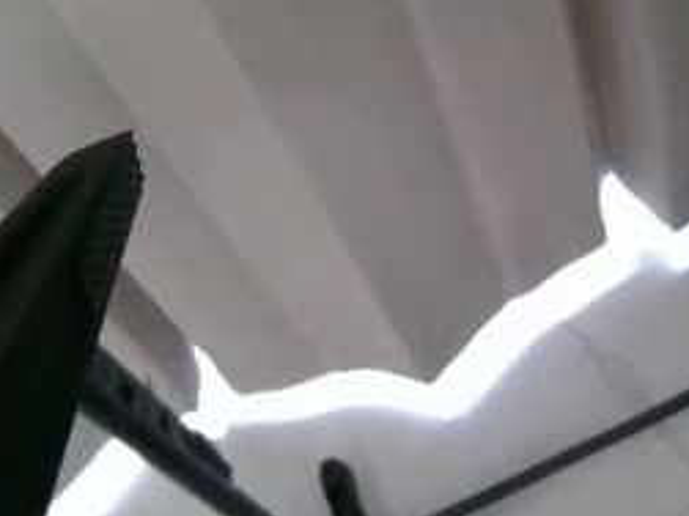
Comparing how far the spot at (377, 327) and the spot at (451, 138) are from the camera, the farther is the spot at (377, 327).
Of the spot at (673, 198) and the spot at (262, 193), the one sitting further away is the spot at (673, 198).
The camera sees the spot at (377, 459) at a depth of 45.4 inches.
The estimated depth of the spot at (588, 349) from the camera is 45.0 inches.
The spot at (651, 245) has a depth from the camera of 45.7 inches.
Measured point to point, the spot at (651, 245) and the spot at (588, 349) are 6.5 inches apart.
